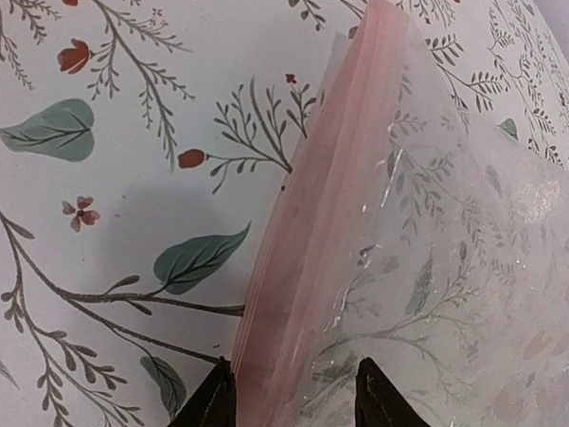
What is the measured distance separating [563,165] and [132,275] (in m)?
0.315

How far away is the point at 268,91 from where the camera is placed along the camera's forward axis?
103mm

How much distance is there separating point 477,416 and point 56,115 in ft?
0.899

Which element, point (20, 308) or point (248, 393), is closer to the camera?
point (20, 308)

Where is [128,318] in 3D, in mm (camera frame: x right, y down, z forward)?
(-48, 32, 88)

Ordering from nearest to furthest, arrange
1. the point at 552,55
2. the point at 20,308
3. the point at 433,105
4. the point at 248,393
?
1. the point at 20,308
2. the point at 248,393
3. the point at 433,105
4. the point at 552,55

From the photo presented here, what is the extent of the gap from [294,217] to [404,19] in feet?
0.361

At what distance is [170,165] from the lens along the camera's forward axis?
0.092m

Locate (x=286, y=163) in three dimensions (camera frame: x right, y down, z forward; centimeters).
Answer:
(0.1, -1.7, 10.6)

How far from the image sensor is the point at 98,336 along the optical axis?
3.30 inches

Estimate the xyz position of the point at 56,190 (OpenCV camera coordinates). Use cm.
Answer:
(-6.7, -0.6, 7.9)

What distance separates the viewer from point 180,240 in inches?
3.69

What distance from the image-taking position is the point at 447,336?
14.1 cm

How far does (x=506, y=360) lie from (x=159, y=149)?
0.788 ft

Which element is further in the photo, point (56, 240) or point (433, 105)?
point (433, 105)

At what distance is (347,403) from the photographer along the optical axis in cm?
11.9

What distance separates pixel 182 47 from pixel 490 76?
0.174 m

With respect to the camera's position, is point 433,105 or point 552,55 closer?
point 433,105

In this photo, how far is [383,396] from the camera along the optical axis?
0.224ft

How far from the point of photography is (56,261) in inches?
3.11

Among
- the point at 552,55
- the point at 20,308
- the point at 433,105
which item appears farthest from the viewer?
the point at 552,55

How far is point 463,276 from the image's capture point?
14.4 cm

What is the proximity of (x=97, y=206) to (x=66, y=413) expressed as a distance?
7.2 centimetres
